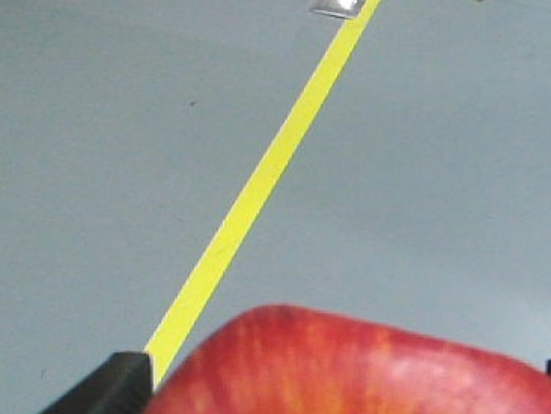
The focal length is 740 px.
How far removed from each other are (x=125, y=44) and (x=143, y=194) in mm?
501

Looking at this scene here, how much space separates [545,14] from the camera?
5.853 feet

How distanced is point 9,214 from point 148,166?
10.99 inches

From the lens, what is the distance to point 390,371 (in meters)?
0.094

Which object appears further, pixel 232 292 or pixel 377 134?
pixel 377 134

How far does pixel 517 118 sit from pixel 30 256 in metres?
1.020

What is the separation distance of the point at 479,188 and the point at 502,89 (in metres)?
0.305

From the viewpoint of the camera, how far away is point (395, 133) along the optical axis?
5.161ft

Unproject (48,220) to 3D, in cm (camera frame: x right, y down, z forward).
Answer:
(-43.7, 2.7, 151.0)

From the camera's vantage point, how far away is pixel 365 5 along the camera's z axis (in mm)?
1875

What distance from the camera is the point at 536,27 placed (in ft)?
5.752

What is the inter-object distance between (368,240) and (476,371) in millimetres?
1310

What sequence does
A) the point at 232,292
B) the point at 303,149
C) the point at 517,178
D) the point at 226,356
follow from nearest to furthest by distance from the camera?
the point at 226,356 < the point at 232,292 < the point at 517,178 < the point at 303,149

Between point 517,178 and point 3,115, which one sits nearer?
point 517,178

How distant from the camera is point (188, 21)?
189.6 cm

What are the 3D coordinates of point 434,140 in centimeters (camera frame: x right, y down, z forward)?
(33.4, -14.0, 154.5)

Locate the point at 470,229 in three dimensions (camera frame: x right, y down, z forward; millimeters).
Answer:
(370, 43, 1385)

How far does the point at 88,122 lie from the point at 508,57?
3.146 ft

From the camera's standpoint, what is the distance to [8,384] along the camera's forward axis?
1282 mm

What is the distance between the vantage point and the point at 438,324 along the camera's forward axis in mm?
1260

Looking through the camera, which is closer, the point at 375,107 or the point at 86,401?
the point at 86,401

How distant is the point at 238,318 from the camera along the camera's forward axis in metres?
0.112

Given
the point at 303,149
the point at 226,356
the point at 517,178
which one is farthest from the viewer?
the point at 303,149
